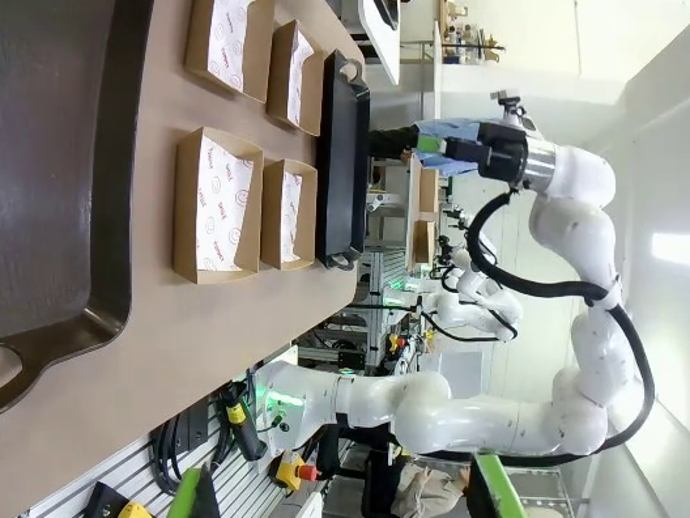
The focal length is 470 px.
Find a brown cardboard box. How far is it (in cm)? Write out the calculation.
Pixel: (310, 181)
Edge pixels: (287, 270), (291, 160)
Size in the image = √((291 − 287)² + (270 − 160)²) = 110 px
Physical size ≈ 15.7 cm
Depth = focal length × physical size / size in the image = 470 × 15.7 / 110 = 67.1 cm
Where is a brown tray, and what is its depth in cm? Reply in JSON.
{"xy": [43, 63], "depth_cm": 22.7}
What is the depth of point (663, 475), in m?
2.66
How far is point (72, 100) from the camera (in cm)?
26.1
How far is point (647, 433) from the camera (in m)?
3.04
